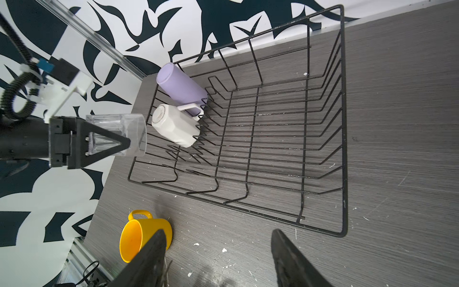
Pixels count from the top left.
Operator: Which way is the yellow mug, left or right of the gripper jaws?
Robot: Left.
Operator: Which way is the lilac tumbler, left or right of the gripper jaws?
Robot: Left.
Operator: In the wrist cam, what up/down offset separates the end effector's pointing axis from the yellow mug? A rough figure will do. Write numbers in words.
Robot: Down: two hundred seventy-nine millimetres.
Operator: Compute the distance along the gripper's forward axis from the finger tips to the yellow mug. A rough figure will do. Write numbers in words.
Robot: One hundred eighty-two millimetres.
